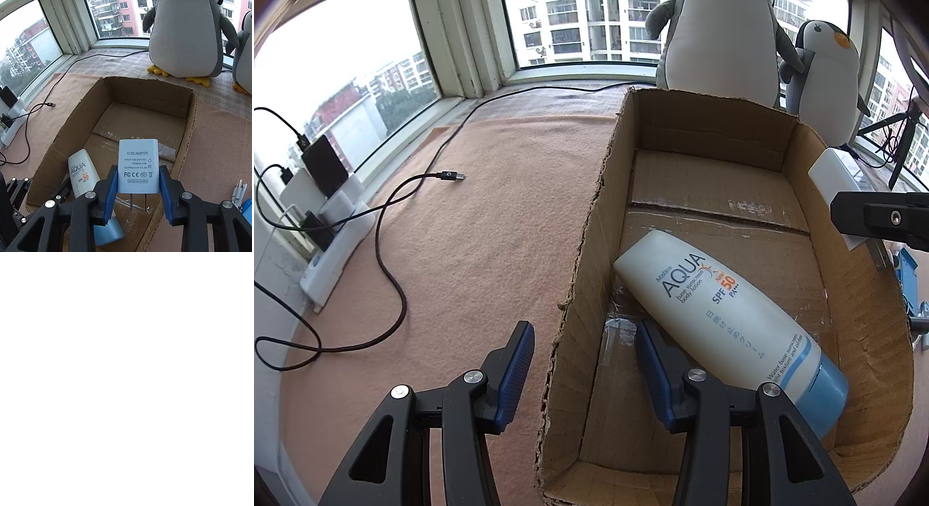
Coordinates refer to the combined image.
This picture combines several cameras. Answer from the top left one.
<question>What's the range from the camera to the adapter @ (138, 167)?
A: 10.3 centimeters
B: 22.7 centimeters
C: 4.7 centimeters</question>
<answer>A: 10.3 centimeters</answer>
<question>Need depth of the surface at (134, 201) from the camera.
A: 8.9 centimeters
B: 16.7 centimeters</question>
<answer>B: 16.7 centimeters</answer>
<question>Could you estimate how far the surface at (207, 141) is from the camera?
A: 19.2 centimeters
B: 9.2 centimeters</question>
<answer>A: 19.2 centimeters</answer>
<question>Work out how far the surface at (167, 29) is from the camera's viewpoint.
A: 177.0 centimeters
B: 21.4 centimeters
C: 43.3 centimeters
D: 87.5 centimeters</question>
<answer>B: 21.4 centimeters</answer>
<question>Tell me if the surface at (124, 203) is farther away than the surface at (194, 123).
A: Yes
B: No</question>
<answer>B: No</answer>
